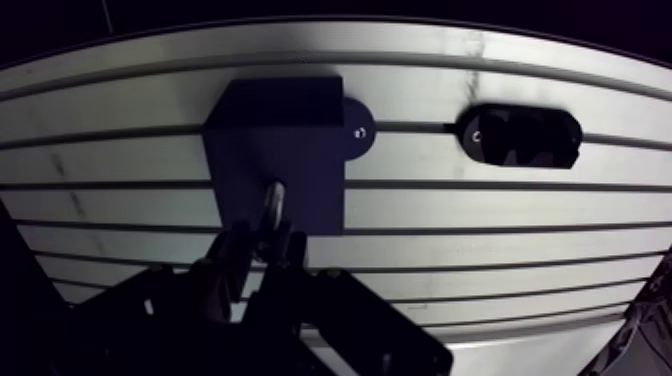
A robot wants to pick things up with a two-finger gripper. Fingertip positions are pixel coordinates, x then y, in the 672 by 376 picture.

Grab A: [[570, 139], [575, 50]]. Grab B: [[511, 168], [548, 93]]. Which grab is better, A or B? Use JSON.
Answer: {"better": "B", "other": "slips"}

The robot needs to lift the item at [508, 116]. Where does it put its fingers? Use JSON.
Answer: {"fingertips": [[525, 87], [528, 172]]}

